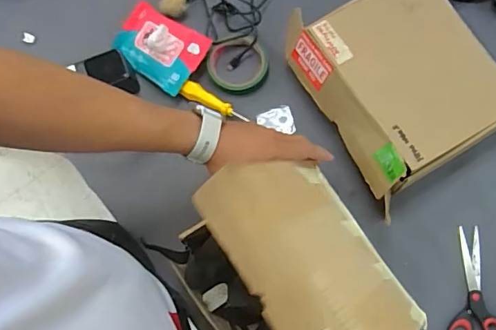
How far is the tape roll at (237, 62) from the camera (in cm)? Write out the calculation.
Endpoints: (206, 66), (269, 66)
True size: about 9.6 cm
Apparent size = 269 - 206 = 63 px
Focal length: about 460 px
Depth = focal length * true size / apparent size = 460 * 9.6 / 63 = 70.1 cm
